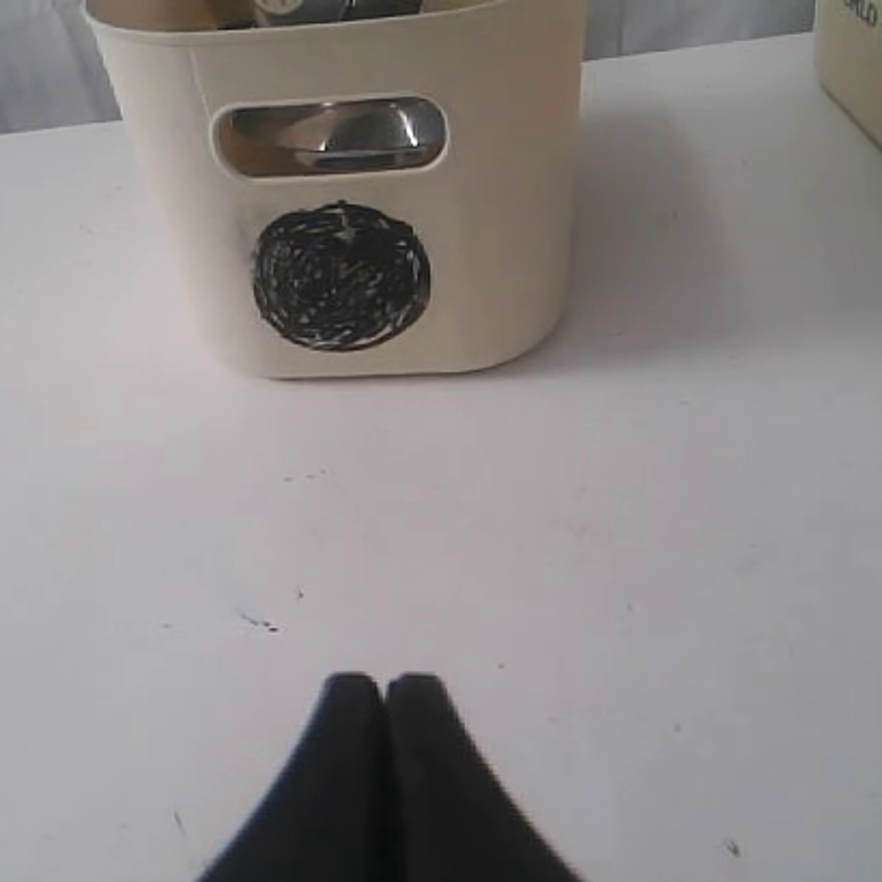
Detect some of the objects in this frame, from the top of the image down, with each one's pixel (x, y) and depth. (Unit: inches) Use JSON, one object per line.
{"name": "metallic object", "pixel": [399, 132], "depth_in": 14.6}
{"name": "beige plastic bin", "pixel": [459, 261], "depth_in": 15.1}

